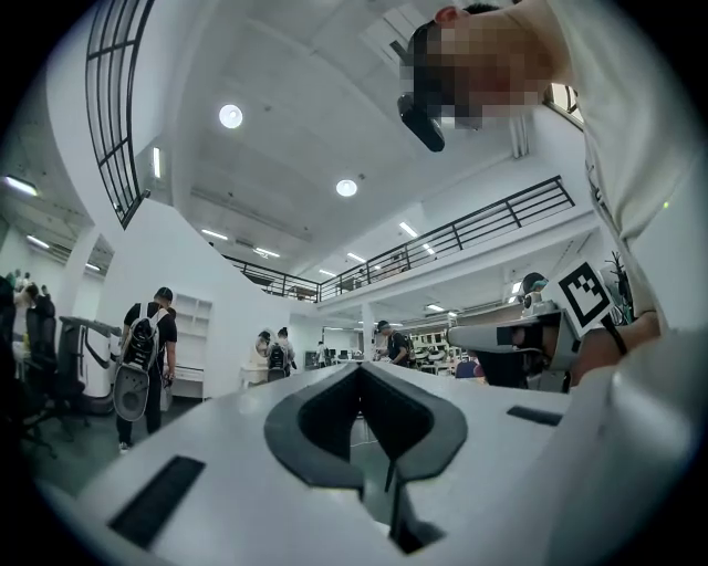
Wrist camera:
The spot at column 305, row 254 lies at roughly 27.4 feet from the camera.
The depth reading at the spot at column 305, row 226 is 21.3 feet.
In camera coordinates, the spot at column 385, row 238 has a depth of 23.1 feet.
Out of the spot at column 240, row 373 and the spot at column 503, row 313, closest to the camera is the spot at column 240, row 373.
